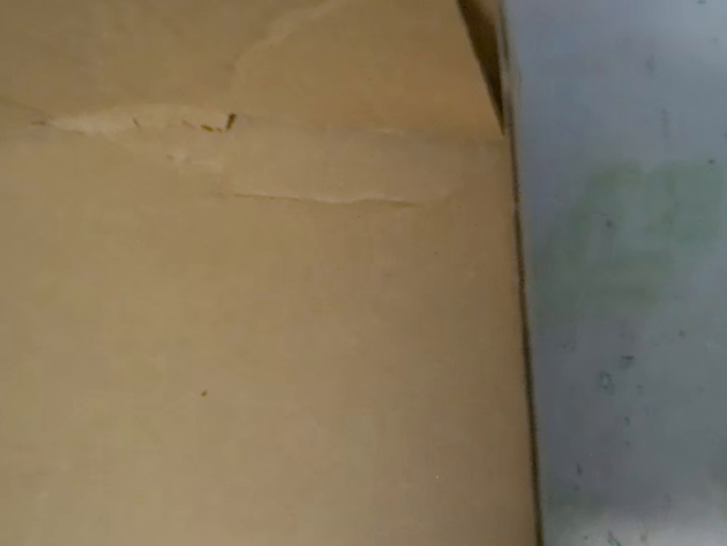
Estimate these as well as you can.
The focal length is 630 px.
> Range to the surface at <29, 239>? Reply in plain English.
The camera depth at the surface at <29, 239> is 143 millimeters.
> depth from camera for the surface at <131, 83>
Reply in plain English.
From where the picture was taken, the surface at <131, 83> is about 120 millimeters away.
> Compute the depth of the surface at <385, 165> in camera coordinates. Reply in plain English.
From where the picture was taken, the surface at <385, 165> is about 123 millimeters away.
> Depth of the surface at <653, 291> from the viewer? Reply in plain English.
The surface at <653, 291> lies at roughly 126 millimeters from the camera.
> From where this photo was taken, how far away is the surface at <364, 242>? Reply in plain English.
The distance between the lens and the surface at <364, 242> is 126 millimeters.
> How far do you reckon the surface at <653, 291> is from the surface at <721, 173>? Reply in plain English.
As the crow flies, the surface at <653, 291> to the surface at <721, 173> is 28 millimeters.
> Compute the depth of the surface at <190, 396> in camera coordinates. Reply in plain English.
From the viewpoint of this photo, the surface at <190, 396> is 137 millimeters away.
> Checking: how far is the surface at <721, 173> from my camera right now? Reply in plain English.
The surface at <721, 173> has a depth from the camera of 122 millimeters.
